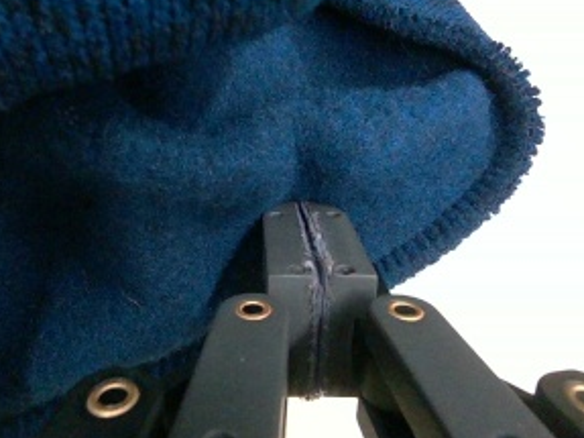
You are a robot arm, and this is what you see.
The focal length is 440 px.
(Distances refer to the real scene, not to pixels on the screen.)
[INFO] pixel [204, 31] to pixel [82, 237] dist: 5.1cm
[INFO] pixel [442, 15] to pixel [33, 320] dist: 11.9cm
[INFO] pixel [70, 318] to pixel [316, 386] dist: 5.5cm
[INFO] pixel [316, 386] depth (from camera): 8.5cm
[INFO] depth order pixel [442, 15] vs pixel [204, 31] - farther: pixel [442, 15]
[INFO] pixel [82, 237] distance to camera: 9.4cm
[INFO] camera-to-pixel [70, 318] distance: 9.5cm
